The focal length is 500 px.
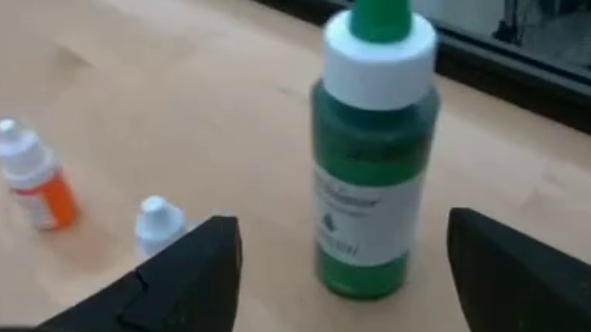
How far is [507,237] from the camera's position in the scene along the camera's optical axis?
0.09 metres

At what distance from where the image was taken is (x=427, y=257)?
184 millimetres

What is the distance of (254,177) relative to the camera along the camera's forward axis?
0.22 meters

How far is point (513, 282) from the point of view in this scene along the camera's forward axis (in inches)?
3.21

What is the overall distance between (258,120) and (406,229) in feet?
0.35

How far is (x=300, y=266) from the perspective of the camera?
0.18 metres

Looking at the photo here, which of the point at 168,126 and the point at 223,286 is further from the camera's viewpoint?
the point at 168,126

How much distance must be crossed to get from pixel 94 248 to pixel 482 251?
154 mm

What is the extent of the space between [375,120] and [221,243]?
58mm

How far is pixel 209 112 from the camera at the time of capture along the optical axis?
9.88 inches

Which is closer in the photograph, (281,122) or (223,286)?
(223,286)

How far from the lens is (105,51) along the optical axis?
29.7cm

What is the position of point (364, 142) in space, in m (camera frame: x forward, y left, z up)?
(0.128, -0.018, 0.006)

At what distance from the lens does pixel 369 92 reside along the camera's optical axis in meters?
0.12

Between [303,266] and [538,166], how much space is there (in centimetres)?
11.1

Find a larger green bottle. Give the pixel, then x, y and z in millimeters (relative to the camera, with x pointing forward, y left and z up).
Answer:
(376,140), at (128, -21, 7)

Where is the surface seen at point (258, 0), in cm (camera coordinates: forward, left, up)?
(33.2, 2.5, 11.1)

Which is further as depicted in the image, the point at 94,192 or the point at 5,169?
the point at 94,192
